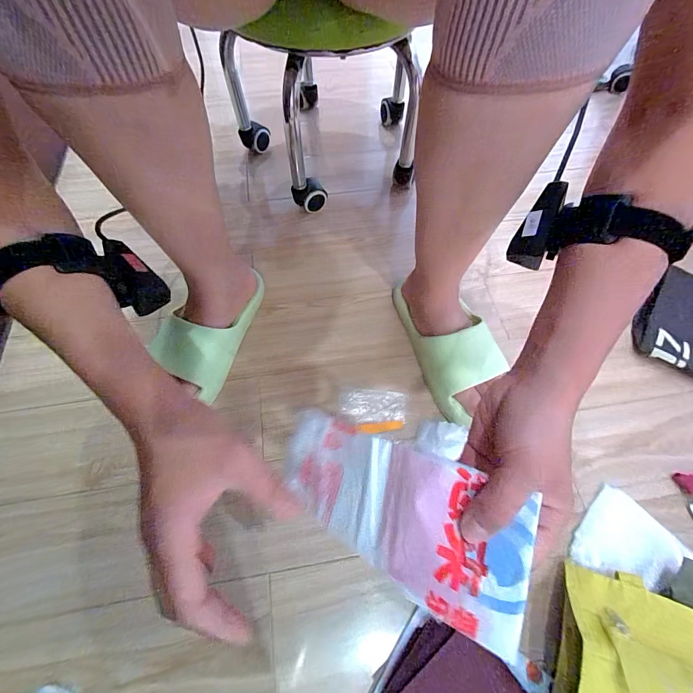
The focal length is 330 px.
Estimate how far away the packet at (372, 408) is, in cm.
47.8
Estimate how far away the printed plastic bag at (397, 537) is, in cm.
27.5
